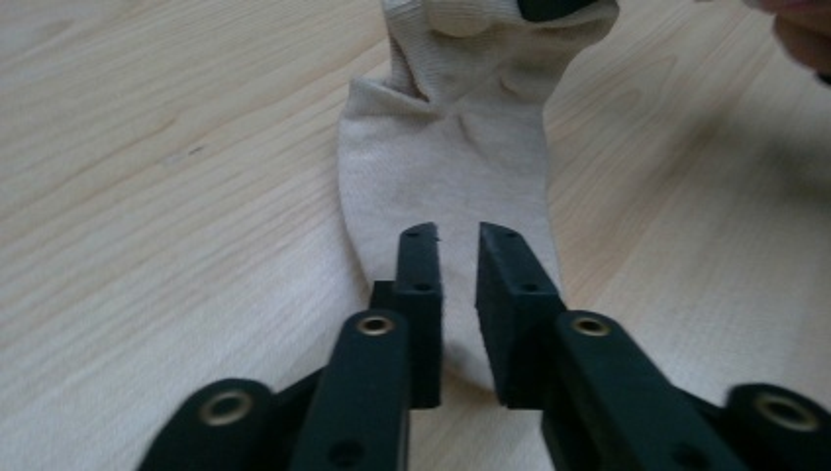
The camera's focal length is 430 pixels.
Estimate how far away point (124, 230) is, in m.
0.149
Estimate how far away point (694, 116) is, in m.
0.220
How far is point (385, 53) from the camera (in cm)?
22.1
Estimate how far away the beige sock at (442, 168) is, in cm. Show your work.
Actual span ≈ 8.6 cm
Opposite edges: (339, 145), (546, 192)
Span in the image = √((546 − 339)² + (192 − 145)²) = 212 px
Distance = focal length × actual span ÷ span in the image = 430 × 8.6 ÷ 212 = 17.4 cm
